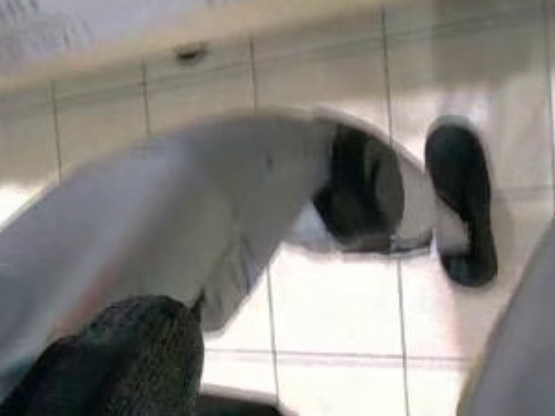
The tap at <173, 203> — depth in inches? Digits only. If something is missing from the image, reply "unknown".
unknown
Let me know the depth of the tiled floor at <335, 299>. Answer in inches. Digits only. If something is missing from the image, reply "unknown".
34.2
